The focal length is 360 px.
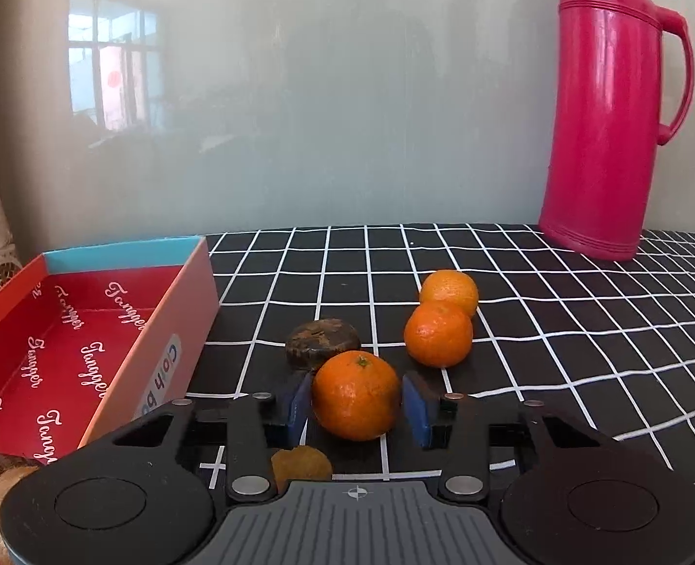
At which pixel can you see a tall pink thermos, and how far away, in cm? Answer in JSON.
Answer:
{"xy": [607, 117], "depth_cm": 27.3}

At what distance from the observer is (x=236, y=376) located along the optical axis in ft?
0.668

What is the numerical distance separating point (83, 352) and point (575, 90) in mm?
507

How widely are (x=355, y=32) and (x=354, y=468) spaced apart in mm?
406

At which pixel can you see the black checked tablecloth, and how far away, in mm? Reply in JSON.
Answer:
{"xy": [553, 345], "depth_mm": 218}

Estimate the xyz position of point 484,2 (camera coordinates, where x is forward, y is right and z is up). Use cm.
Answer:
(30.7, 15.6, 32.8)

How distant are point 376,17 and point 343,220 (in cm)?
25.1

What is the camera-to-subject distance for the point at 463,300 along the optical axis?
221 mm

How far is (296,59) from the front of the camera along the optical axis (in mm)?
349

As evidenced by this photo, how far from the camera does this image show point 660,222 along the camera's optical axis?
0.427 meters

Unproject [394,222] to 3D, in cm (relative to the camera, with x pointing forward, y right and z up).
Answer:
(44.2, 5.7, 7.4)

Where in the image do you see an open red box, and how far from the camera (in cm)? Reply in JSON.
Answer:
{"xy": [65, 345], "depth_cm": 21.8}

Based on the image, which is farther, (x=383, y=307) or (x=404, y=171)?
(x=404, y=171)

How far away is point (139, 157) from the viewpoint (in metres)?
0.394

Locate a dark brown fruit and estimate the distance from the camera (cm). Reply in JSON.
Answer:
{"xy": [323, 343], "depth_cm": 18.8}

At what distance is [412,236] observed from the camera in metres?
0.374

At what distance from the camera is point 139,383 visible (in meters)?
0.135

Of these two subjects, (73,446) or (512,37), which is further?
(512,37)

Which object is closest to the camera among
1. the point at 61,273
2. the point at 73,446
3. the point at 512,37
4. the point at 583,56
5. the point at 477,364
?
the point at 73,446

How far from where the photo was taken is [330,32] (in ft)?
1.097

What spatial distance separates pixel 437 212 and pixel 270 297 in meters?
0.251

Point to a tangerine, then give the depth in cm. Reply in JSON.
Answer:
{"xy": [357, 397], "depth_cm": 13.9}
